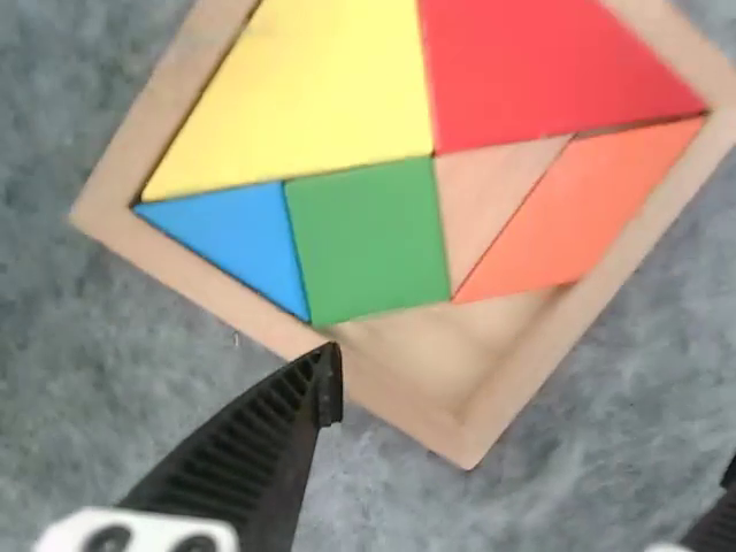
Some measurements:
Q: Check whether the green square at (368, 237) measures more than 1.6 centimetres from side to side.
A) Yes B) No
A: A) Yes
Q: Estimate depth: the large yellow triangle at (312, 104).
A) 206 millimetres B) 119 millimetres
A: B) 119 millimetres
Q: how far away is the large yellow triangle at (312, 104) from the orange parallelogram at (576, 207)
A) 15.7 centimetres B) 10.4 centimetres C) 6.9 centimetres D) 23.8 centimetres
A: C) 6.9 centimetres
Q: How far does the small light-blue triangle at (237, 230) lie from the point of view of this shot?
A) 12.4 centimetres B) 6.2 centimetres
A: A) 12.4 centimetres
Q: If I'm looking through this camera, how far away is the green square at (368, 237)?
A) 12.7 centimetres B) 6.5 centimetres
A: A) 12.7 centimetres
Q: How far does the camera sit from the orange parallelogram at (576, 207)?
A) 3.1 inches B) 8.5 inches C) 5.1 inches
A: C) 5.1 inches
